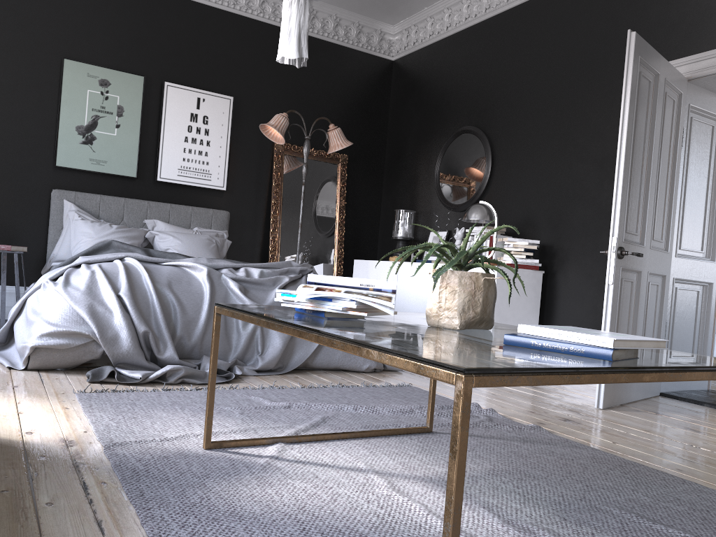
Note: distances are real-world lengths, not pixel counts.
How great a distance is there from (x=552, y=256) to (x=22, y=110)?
5.19m

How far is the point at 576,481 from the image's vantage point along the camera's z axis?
2.35 metres

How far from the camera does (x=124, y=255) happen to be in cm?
422

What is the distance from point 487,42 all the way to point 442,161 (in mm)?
1319

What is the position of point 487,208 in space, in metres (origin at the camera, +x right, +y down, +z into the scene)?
(1.15, -0.64, 5.54)

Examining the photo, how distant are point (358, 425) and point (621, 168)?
2340 mm

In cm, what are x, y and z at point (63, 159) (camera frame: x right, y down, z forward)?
(-290, -119, 611)

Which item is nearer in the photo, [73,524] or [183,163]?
[73,524]

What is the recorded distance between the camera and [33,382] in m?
3.30

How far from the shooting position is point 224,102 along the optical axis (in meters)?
6.90

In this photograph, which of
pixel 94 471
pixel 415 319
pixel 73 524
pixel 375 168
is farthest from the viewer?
pixel 375 168

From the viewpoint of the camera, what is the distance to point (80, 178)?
6239 mm

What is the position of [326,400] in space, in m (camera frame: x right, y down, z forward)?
(-0.17, 0.66, 3.45)

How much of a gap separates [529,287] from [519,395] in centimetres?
155

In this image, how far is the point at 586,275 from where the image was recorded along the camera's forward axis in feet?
17.3

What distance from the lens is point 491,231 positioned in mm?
1976

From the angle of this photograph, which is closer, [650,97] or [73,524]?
[73,524]

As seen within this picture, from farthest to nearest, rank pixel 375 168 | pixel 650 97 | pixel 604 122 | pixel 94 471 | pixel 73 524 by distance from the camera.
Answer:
pixel 375 168
pixel 604 122
pixel 650 97
pixel 94 471
pixel 73 524

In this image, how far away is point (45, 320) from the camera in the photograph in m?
3.65

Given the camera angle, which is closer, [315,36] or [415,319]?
[415,319]

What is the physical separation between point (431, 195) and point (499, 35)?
72.5 inches

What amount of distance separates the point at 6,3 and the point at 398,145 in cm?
441

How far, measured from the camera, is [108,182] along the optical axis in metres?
6.38
